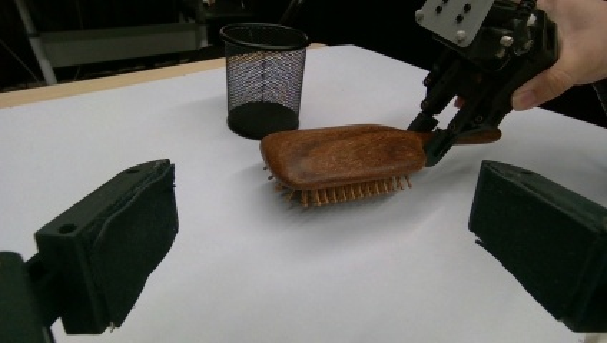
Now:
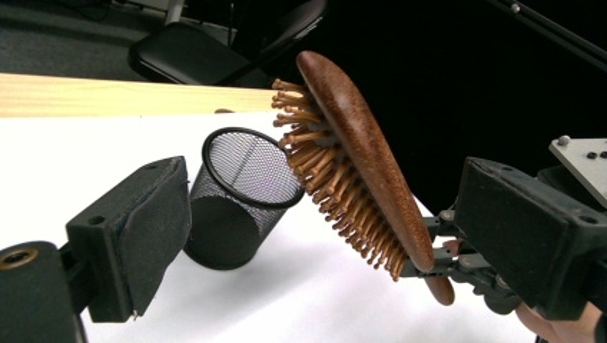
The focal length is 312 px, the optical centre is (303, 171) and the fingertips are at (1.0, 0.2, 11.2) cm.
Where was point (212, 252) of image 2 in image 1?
[258, 127]
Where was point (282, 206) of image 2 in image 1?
[299, 47]
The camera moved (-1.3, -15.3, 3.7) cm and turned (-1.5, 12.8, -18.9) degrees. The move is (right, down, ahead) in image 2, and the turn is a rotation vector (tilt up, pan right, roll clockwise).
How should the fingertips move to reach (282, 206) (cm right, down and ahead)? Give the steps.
In image 1: (299, 47)
Lens distortion: small
Corrected for the turn = (299, 47) rotated by (1.5, -12.8, 18.9) degrees = (272, 30)
Disparity in y = 30 - 206 = -176 px
Pixels from centre = 30 - 171 = -141 px
Depth = (focal length * move down - pixels from centre * move ahead) / disparity = (312 * (-15.3) - (-141) * 3.7) / (-176) = (-4773.6 - (-521.7)) / (-176) = -4251.9 / (-176) = 24.2 cm
Right of the camera = (x - centre x) * depth / focal length = (282 - 303) * 24.2 / 312 = -1.6 cm
Down from the camera = (y - centre y) * depth / focal length = (206 - 171) * 24.2 / 312 = 2.7 cm
Offset = (right, down, depth) - fingertips = (-1.6, 2.7, 24.2) - (1.0, 0.2, 11.2) = (-2.6, 2.5, 13.0) cm
Between the fingers? no
